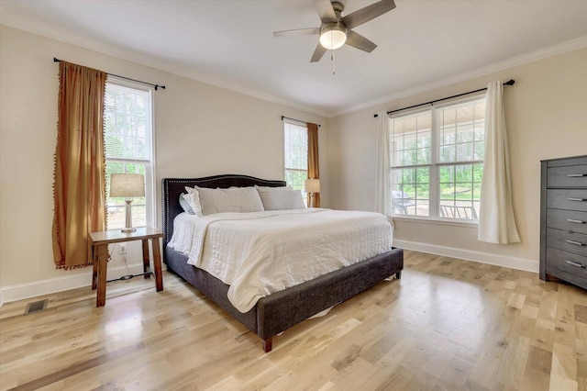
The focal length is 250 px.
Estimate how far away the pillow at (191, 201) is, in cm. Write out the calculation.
Endpoints: (188, 186), (192, 214)
True span ~ 33.7 cm
Apparent span = sqrt((192 - 188)**2 + (214 - 186)**2) = 28 px
Distance from the camera = focal length * true span / apparent span = 250 * 33.7 / 28 = 300.9 cm
